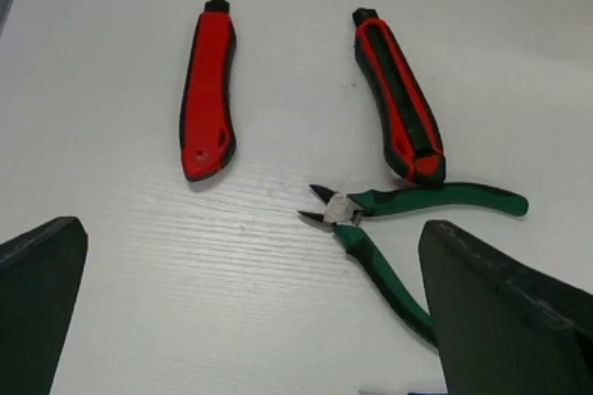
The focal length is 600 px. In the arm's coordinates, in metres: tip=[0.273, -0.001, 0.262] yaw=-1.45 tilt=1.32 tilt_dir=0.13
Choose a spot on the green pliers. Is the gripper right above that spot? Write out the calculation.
Green pliers: pixel (345, 211)
Going straight down, the gripper lands at: (266, 358)
Offset right in the image ≈ 0.052 m
Offset up in the image ≈ 0.092 m
Image right, in the arm's axes = (cos(yaw), sin(yaw)) = (cos(-1.45), sin(-1.45)) = (0.121, -0.993)
Image up, in the arm's axes = (-sin(yaw), cos(yaw)) = (0.993, 0.121)
Move = offset right × image right + offset up × image up = 0.052 × (0.121, -0.993) + 0.092 × (0.993, 0.121) = (0.098, -0.041) m
Goal = tip + move = (0.273, -0.001) + (0.098, -0.041) = (0.371, -0.042) m
Length of the move = √(0.098² + (-0.041)²) = 0.106 m
Lined up (within 0.02 m)? 0.106 ≥ 0.02, so no
